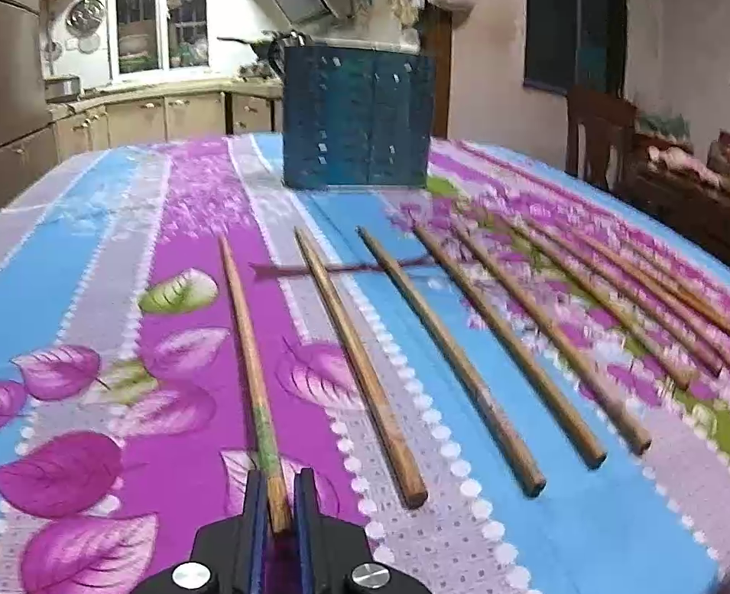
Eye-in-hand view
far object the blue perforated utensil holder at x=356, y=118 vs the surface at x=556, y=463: the blue perforated utensil holder at x=356, y=118
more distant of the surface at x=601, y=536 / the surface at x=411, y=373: the surface at x=411, y=373
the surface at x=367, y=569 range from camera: 74 mm
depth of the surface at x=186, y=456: 143 mm
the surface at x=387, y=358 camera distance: 206 mm
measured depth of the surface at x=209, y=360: 192 mm
